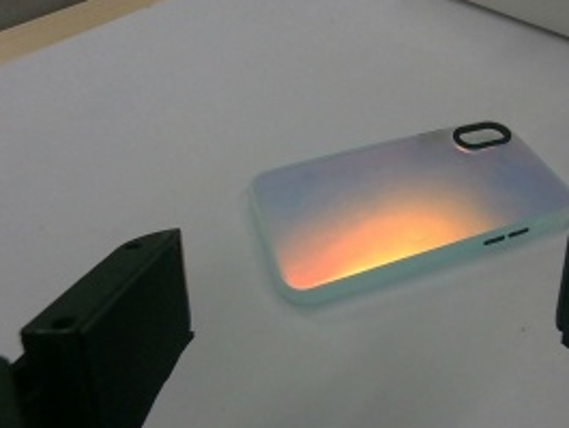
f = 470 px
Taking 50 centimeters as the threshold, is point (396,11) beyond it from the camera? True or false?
false
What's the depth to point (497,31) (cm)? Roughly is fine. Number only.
34
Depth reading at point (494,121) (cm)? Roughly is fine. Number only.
27
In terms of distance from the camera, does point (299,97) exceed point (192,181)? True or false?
true
